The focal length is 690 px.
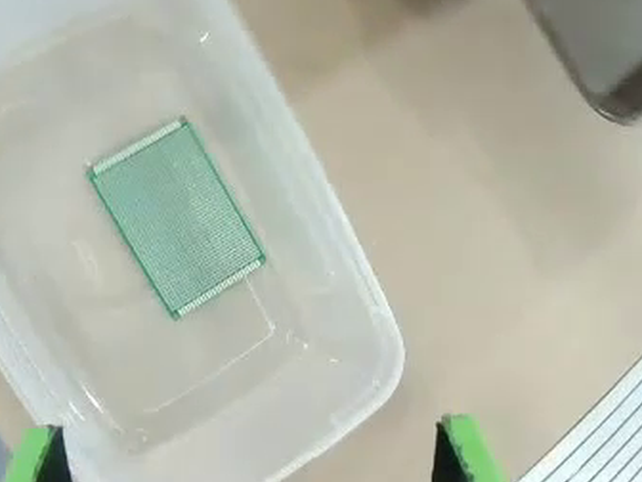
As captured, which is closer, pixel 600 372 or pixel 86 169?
pixel 86 169

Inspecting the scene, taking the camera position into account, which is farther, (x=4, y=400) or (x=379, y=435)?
(x=379, y=435)

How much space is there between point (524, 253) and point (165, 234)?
0.308 m

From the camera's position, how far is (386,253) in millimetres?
530

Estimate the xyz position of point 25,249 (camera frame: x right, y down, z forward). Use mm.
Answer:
(-196, 7, 429)

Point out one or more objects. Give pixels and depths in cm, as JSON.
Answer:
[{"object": "box", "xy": [375, 331], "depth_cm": 42.5}]

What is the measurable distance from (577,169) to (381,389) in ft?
1.031

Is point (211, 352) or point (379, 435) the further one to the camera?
point (379, 435)

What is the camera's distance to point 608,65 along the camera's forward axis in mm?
391

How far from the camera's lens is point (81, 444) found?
36.5 centimetres

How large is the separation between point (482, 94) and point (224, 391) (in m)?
0.317

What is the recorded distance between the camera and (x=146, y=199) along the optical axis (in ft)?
1.495

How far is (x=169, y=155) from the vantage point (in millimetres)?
461

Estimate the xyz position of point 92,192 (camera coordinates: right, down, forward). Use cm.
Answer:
(-15.3, -3.3, 44.5)

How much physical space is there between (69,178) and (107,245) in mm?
52

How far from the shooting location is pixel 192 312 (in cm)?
47.3

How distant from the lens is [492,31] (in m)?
0.563

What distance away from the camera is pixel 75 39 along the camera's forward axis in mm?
433
